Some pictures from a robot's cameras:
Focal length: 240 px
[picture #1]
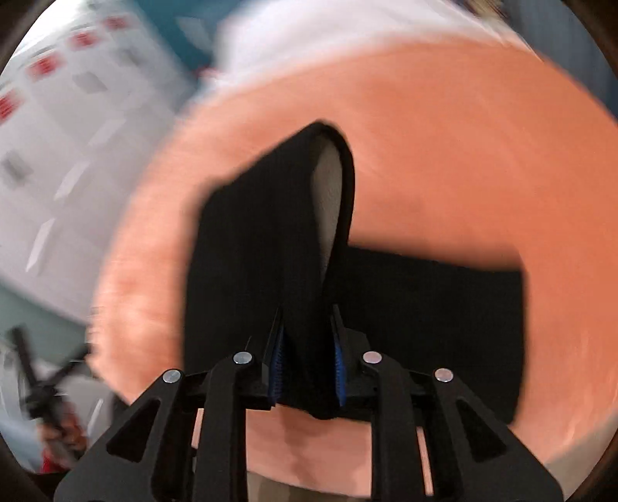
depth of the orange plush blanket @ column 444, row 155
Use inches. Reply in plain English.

Somewhere near 11.5 inches.

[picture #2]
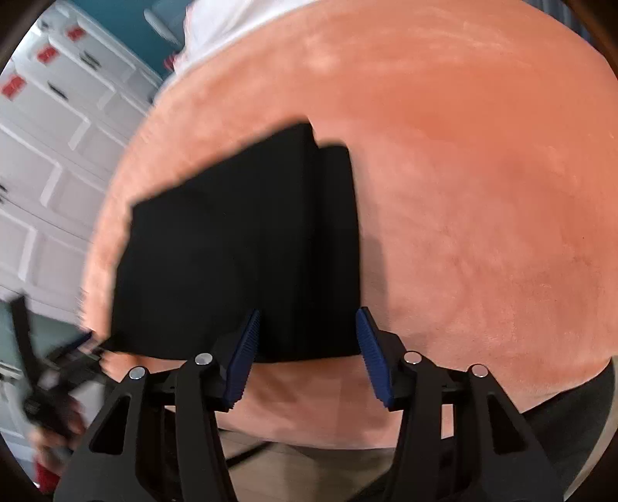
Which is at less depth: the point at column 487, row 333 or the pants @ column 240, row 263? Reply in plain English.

It's the point at column 487, row 333.

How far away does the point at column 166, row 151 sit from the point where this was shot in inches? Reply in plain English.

Its depth is about 15.5 inches.

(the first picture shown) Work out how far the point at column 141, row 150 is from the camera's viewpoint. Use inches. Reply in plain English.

46.9 inches.

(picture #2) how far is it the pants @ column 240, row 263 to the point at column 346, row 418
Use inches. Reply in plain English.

Roughly 5.0 inches.

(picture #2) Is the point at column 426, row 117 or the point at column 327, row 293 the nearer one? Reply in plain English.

I'd say the point at column 327, row 293.

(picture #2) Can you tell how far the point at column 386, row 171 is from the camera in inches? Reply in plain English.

Depth: 7.0 inches.

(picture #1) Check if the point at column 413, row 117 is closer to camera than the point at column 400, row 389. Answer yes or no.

No.

